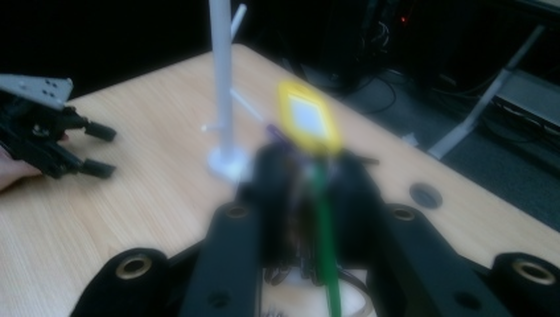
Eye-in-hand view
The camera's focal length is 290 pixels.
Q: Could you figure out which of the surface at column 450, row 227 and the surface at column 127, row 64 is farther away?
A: The surface at column 127, row 64 sits farther back.
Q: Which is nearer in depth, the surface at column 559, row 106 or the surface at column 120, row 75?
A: The surface at column 120, row 75, I think.
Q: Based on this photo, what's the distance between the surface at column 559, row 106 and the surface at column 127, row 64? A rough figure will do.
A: That's roughly 179 cm.
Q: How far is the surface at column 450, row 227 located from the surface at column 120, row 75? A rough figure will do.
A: ~111 cm
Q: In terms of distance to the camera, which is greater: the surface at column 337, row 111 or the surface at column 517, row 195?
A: The surface at column 517, row 195 is more distant.
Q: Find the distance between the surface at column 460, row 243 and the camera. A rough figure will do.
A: Estimated at 38 cm.
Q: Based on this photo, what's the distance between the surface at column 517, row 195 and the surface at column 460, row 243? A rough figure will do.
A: Estimated: 128 cm.
